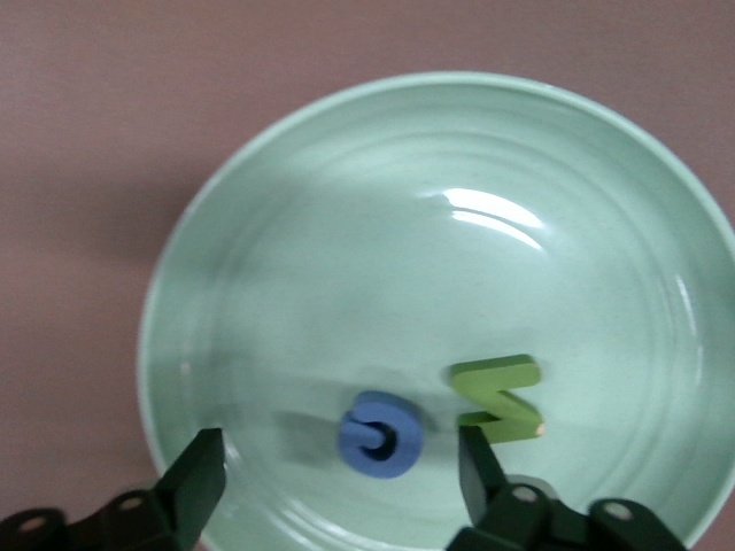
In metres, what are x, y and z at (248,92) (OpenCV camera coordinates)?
(-0.041, -0.063, 0.151)

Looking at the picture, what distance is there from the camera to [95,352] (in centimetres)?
17.1

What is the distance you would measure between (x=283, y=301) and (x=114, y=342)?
7.0 cm

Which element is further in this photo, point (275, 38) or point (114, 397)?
point (114, 397)

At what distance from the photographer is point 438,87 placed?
0.126m

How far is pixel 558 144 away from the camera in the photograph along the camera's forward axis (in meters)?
0.138

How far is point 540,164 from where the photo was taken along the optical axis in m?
0.144

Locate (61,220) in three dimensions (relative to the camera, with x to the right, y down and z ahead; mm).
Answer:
(-113, -21, 162)

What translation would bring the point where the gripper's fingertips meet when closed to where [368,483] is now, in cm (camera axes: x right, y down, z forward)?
(1.0, 2.1, 0.8)

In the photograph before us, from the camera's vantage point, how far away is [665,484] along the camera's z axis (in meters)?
0.154

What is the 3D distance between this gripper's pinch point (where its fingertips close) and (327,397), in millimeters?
16

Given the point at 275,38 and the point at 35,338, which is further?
the point at 35,338

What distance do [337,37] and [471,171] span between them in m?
0.063

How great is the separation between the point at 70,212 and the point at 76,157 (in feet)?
0.066

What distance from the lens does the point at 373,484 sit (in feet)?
0.564

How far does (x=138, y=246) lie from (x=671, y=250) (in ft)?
0.604

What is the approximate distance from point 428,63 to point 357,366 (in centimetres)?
10.8

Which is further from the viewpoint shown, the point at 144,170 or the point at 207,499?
the point at 144,170

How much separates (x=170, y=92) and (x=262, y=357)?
0.323ft

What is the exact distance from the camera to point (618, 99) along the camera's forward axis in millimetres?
147

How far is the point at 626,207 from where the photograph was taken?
0.143 m

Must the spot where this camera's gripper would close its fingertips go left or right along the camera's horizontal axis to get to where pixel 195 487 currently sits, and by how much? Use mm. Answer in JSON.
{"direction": "left", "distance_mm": 39}

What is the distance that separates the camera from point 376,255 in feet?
0.510

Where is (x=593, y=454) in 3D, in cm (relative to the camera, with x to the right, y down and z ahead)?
(8.3, 6.6, 16.4)

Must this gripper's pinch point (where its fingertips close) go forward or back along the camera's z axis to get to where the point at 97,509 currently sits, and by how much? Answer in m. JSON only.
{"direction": "forward", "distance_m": 0.021}
